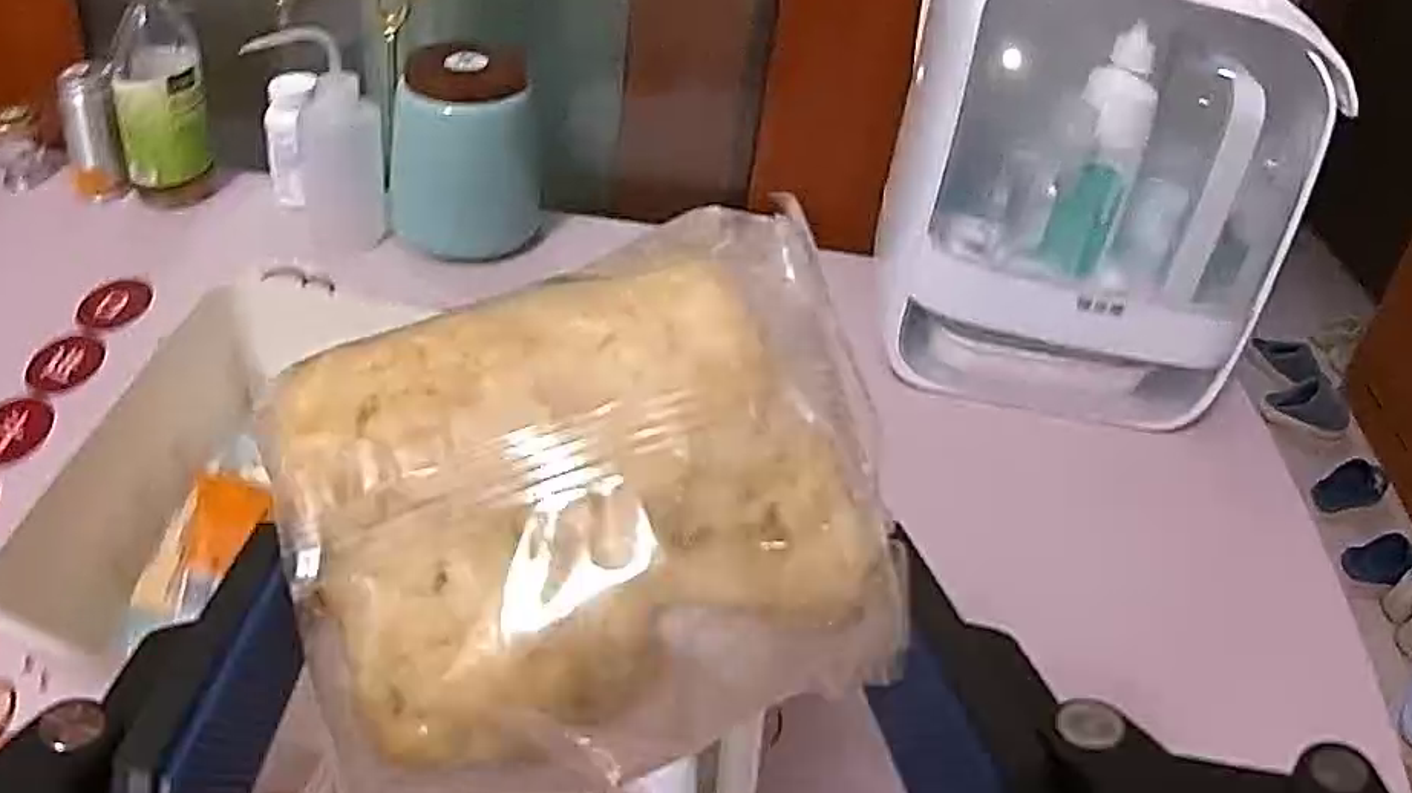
Query: When rendering a z-buffer whose values increase with distance from the camera, which has the smaller value, the puffed rice cake packet @ (576, 507) or the teal canister?
Result: the puffed rice cake packet
Query: To push the white dispenser cabinet @ (1112, 170) aside, should the gripper travel along the left or right part of the frame?
Result: right
Query: If a vertical line is drawn on the image halfway between the orange packet @ (216, 522) and the teal canister, is the orange packet @ (216, 522) to its right or left?
Result: left
Query: In image pixel coordinates, with x growing rightward, does the teal canister have a smaller x value than the orange packet @ (216, 522)?
Result: no
Query: Considering only the teal canister and the puffed rice cake packet @ (576, 507), is the teal canister in the foreground or the background?
Result: the background
Query: Moving the white bin @ (147, 446) away from the photo's centre by pushing: which side is the pusher on, left or right?
Result: right
